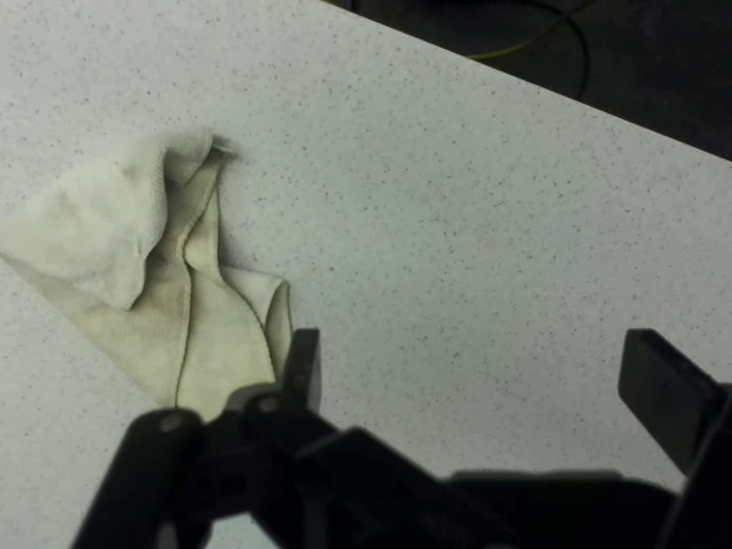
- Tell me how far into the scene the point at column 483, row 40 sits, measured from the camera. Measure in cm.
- Its depth is about 115.3 cm.
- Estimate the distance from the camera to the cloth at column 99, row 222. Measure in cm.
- Close to 33.4 cm.
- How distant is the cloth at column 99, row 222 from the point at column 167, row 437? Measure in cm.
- Just about 26.9 cm.
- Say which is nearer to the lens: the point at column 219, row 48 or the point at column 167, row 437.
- The point at column 167, row 437 is closer to the camera.
